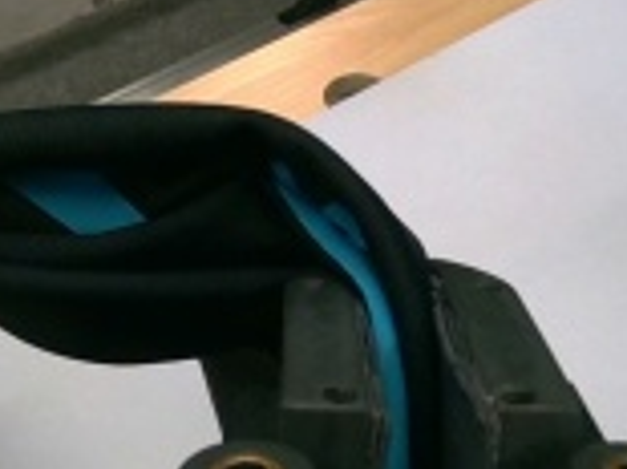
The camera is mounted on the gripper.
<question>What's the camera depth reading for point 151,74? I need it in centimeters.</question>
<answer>The depth is 152.7 cm.</answer>
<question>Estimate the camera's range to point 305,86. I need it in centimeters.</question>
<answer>It's roughly 62.9 cm from the lens.</answer>
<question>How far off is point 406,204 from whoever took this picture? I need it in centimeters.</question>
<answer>That's 53.5 cm.</answer>
